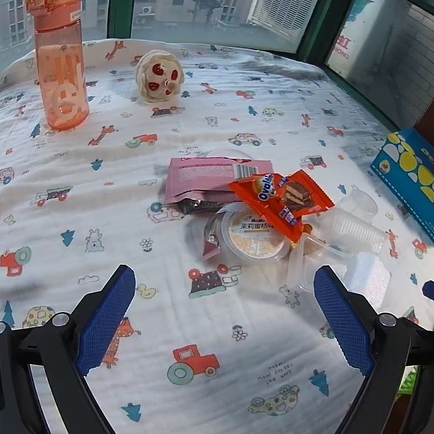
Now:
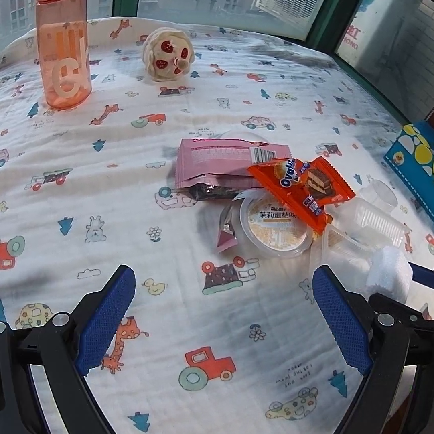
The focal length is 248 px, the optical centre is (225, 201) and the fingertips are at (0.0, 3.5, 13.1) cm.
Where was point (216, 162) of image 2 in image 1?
[201, 179]
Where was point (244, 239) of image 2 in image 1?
[227, 248]
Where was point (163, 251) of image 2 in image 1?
[153, 260]
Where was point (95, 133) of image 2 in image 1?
[93, 153]
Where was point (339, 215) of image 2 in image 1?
[320, 224]
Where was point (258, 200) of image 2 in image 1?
[239, 213]
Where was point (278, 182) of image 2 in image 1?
[256, 196]
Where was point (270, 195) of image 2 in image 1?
[249, 208]
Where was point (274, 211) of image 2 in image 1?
[254, 223]
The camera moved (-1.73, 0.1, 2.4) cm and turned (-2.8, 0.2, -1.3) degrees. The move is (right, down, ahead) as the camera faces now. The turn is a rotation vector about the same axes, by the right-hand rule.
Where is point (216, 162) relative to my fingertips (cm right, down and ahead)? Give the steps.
Match in image 1: (201, 179)
Lens distortion: too large to triangulate
Estimated depth ~ 24.3 cm
Right of the camera = (x - centre x) * depth / focal length = (216 - 225) * 24.3 / 248 = -0.9 cm
Down from the camera = (y - centre y) * depth / focal length = (162 - 201) * 24.3 / 248 = -3.8 cm
From the fingertips = (right, down, depth) - fingertips = (-0.9, -3.8, 24.3) - (0.0, 3.5, 13.1) = (-0.9, -7.3, 11.2) cm
Between the fingers? no
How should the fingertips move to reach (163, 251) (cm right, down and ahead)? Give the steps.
Match in image 1: (153, 260)
Lens distortion: too large to triangulate
Estimated depth ~ 20.8 cm
Right of the camera ~ -5.4 cm
Down from the camera ~ 4.4 cm
From the fingertips = (right, down, depth) - fingertips = (-5.4, 4.4, 20.8) - (0.0, 3.5, 13.1) = (-5.4, 0.9, 7.7) cm
Between the fingers? no
